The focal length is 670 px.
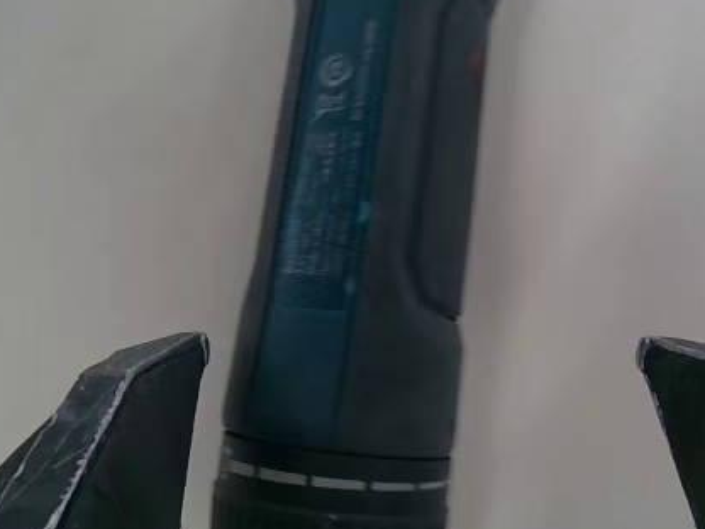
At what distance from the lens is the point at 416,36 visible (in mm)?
101

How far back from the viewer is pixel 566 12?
4.90 inches

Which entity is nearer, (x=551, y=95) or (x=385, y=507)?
(x=385, y=507)

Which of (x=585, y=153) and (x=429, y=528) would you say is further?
(x=585, y=153)

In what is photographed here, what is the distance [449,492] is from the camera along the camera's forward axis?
0.100 m

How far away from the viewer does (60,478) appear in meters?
0.063

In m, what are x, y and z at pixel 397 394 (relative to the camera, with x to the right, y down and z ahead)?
(0.007, 0.019, 0.095)

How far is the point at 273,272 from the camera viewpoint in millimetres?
96

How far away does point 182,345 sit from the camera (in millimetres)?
101

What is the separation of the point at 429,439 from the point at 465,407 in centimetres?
1.2

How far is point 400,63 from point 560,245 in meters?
0.043

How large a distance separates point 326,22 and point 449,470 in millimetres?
70

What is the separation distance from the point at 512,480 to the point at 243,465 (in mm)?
41

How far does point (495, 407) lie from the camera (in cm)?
10.6

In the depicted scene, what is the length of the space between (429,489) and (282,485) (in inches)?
0.88

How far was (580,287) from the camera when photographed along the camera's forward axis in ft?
0.374

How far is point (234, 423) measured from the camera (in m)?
0.092

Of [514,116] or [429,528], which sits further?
[514,116]

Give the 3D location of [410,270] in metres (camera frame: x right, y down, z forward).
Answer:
(0.009, 0.001, 0.097)

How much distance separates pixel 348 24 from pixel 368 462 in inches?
2.53

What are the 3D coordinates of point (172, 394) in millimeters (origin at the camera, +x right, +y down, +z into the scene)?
(-25, 19, 95)
